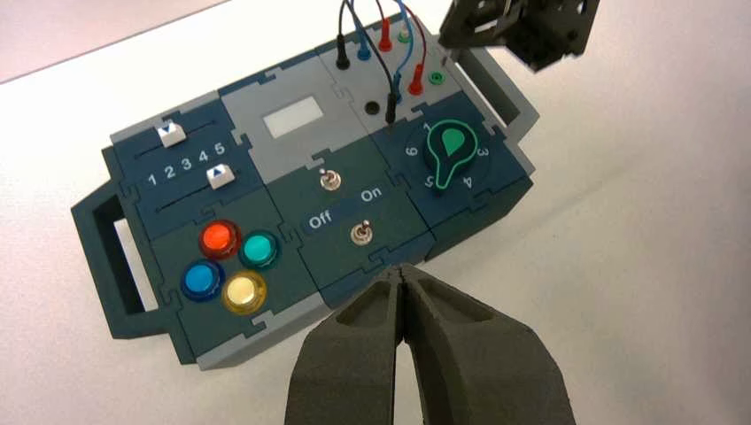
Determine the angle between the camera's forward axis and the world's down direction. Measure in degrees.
20
